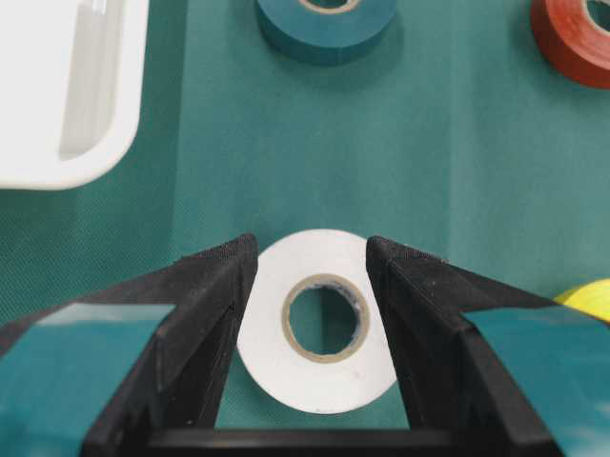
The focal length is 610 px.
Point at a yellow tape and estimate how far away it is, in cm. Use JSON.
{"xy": [589, 299], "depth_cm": 26.4}
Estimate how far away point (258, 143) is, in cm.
28.9
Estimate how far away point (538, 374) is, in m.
0.080
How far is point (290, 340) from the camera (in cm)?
25.2
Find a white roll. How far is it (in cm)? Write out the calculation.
Location: (312, 259)
Edges: (289, 236), (328, 414)
Span in pixels = √((328 - 289)² + (414 - 236)²) = 182 px
True span ≈ 7.5 cm
Depth = focal length · true span / span in pixels = 610 · 7.5 / 182 = 25.1 cm
